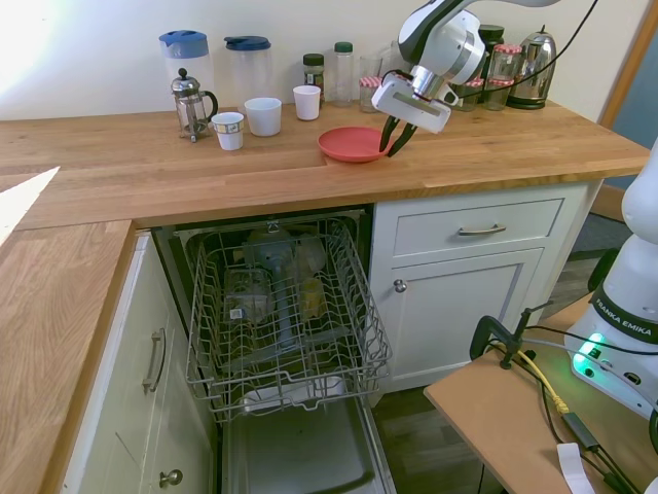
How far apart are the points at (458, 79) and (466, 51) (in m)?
0.056
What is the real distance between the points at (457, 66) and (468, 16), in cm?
11.9
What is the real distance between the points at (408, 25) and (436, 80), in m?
0.160
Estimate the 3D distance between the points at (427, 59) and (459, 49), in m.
0.061
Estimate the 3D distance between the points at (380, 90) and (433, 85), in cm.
11.7
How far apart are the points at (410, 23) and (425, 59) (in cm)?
7.0
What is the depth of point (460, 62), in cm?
77.6
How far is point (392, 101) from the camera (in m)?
0.919
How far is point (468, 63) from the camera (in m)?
0.777
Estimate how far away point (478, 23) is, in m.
0.822
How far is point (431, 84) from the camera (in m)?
0.888
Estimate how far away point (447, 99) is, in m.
0.930
